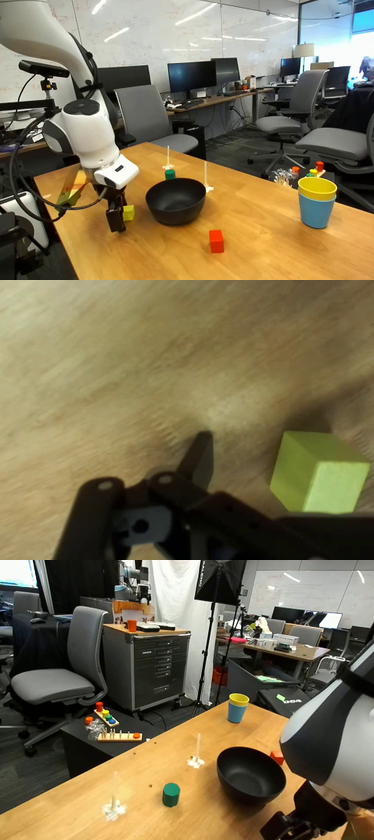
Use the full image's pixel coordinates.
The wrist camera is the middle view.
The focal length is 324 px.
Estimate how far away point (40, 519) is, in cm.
15.0
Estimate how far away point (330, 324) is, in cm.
14.7
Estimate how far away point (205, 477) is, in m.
0.112
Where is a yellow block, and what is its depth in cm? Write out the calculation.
Position in the image: (324, 480)
Opposite edges: (275, 464), (362, 486)
Apparent size = √((362 − 275)² + (486 − 464)²) = 90 px
Physical size ≈ 4.2 cm
Depth = focal length × physical size ÷ apparent size = 324 × 4.2 ÷ 90 = 15.1 cm
